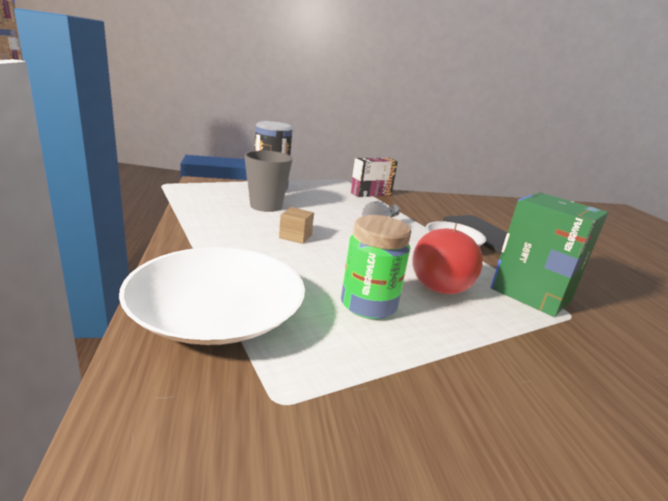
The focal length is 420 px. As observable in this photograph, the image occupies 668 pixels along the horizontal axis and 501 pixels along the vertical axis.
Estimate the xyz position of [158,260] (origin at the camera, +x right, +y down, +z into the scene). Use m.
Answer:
(-0.184, 0.010, 0.439)

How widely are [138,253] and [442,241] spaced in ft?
7.679

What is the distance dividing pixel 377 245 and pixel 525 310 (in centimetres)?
22.3

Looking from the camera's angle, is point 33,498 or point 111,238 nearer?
point 33,498

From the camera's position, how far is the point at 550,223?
0.471 meters

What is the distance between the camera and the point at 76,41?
1330mm

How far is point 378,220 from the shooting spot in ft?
1.435

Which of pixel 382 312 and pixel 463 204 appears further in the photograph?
pixel 463 204

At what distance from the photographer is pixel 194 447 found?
281mm

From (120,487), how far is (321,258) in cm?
35.5

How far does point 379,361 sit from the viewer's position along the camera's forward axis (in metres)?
0.383

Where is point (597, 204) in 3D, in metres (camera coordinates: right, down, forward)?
(0.633, -0.111, 1.007)

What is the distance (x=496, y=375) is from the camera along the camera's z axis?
38.5 centimetres

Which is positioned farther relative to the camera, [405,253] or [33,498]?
[405,253]

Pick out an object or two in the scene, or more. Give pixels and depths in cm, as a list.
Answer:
- box [373, 177]: 82.3 cm
- bowl [212, 295]: 44.2 cm
- cube [296, 225]: 58.6 cm
- jar [376, 266]: 41.1 cm

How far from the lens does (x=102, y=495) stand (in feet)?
0.802

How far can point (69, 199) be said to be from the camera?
1.484 m

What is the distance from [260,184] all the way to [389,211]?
210mm
